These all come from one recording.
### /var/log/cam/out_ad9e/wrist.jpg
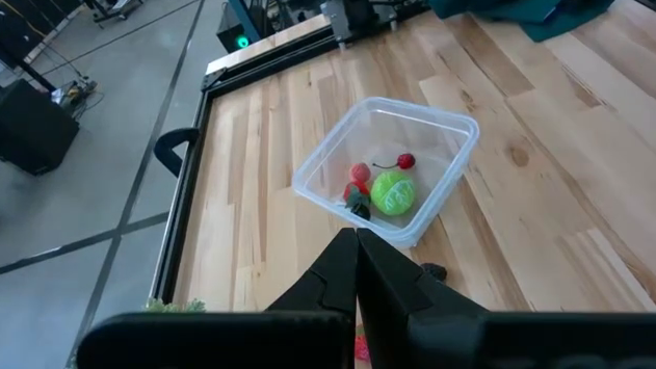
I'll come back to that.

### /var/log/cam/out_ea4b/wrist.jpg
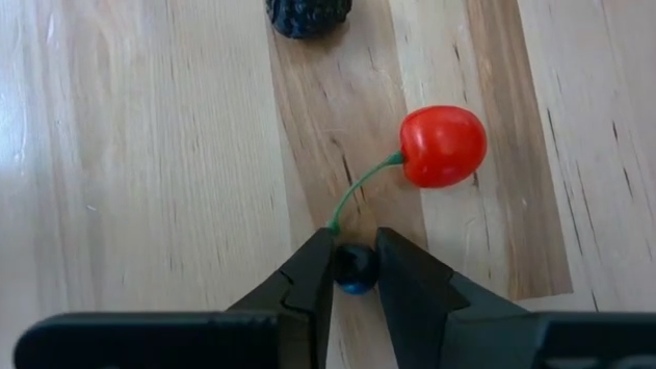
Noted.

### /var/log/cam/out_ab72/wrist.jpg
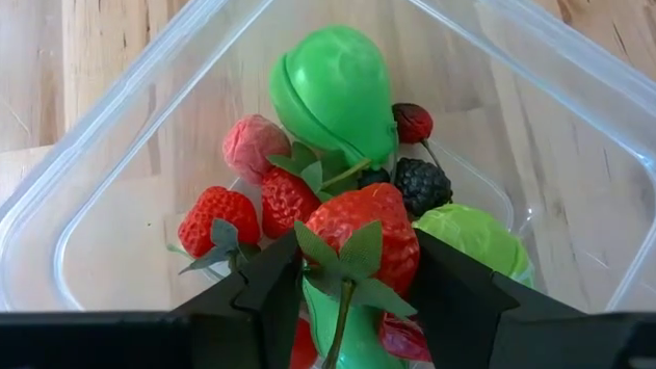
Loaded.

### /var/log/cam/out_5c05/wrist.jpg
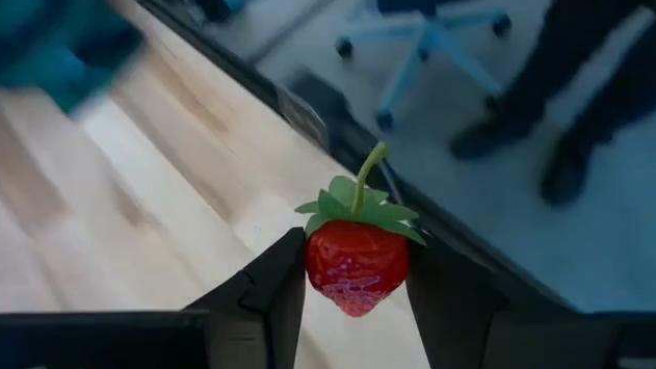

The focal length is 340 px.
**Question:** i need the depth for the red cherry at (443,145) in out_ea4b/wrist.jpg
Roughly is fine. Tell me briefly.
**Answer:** Its depth is about 0.10 m.

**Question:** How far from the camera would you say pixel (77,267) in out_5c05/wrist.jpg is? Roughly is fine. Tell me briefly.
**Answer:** Pixel (77,267) in out_5c05/wrist.jpg sits about 0.26 m away.

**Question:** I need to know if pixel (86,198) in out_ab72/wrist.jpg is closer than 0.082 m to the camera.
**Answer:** No.

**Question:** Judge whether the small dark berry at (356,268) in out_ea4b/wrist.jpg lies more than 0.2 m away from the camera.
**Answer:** No.

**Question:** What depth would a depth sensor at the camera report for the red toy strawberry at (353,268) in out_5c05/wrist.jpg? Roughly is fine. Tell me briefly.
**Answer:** The depth is 0.09 m.

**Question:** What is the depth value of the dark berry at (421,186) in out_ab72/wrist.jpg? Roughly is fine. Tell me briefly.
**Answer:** Maybe 0.14 m.

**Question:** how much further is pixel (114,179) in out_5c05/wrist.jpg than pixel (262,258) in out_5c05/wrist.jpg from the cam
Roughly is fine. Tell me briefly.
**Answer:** Close to 0.21 m.

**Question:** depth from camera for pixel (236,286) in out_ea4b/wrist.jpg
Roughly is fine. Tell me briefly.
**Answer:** Around 0.11 m.

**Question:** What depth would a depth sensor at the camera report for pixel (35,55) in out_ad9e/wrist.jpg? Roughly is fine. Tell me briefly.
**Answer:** That's 3.80 m.

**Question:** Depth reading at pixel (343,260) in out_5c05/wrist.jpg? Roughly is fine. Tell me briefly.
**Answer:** Maybe 0.09 m.

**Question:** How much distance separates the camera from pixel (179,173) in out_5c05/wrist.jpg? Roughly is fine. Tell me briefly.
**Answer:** It's about 0.28 m away.

